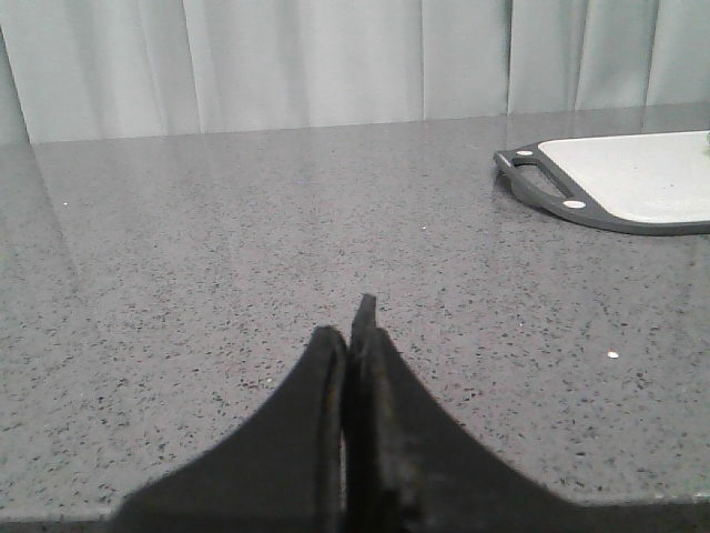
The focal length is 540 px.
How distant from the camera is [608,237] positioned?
14.51 inches

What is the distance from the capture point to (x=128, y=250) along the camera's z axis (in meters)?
0.408

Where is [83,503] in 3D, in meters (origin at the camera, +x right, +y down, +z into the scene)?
(-0.098, 0.094, 0.197)

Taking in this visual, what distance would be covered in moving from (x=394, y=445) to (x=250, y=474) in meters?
0.021

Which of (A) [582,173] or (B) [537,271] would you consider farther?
(A) [582,173]

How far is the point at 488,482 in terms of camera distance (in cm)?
6.5

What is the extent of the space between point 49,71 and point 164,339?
0.609m

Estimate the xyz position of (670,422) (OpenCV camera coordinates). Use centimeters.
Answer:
(12.1, 7.0, 21.2)

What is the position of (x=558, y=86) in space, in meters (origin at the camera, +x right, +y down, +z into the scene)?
(0.274, -0.210, 0.740)

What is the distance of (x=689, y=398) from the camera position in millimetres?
223

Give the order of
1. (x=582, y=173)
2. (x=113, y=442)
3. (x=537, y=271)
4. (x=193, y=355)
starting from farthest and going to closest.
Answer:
(x=582, y=173) → (x=537, y=271) → (x=193, y=355) → (x=113, y=442)

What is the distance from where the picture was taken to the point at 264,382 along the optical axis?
0.252 meters

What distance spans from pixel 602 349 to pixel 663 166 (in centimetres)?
29.3

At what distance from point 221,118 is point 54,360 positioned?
539mm

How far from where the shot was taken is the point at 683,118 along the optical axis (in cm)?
66.6

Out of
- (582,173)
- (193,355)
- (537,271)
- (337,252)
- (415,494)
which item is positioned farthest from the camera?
(582,173)

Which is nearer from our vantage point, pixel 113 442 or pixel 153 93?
pixel 113 442

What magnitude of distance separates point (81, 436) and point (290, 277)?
5.93 inches

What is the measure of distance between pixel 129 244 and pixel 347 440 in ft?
1.162

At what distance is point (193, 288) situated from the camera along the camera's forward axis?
344mm

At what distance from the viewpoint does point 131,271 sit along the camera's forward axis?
1.223ft

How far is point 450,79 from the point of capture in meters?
0.738

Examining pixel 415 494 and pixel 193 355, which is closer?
pixel 415 494
